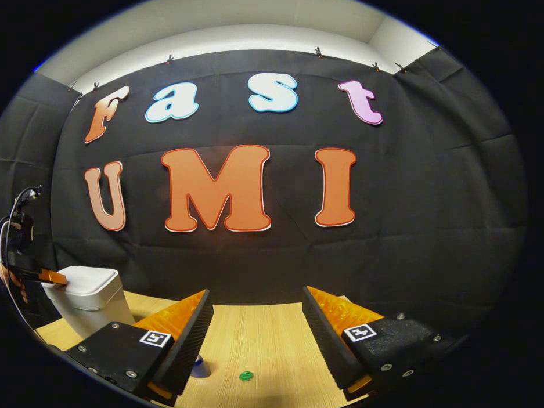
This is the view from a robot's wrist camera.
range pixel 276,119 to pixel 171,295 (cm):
86.4
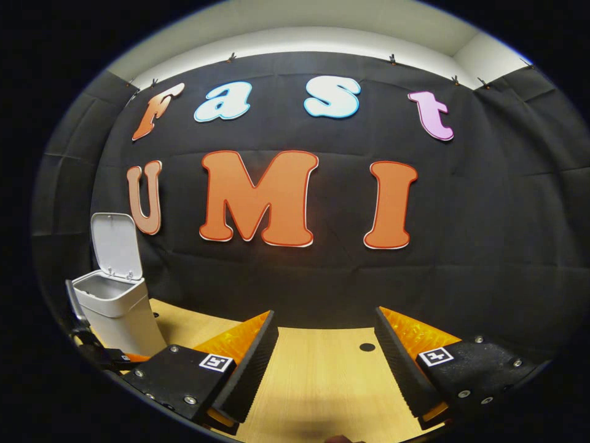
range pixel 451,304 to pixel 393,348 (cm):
75.6
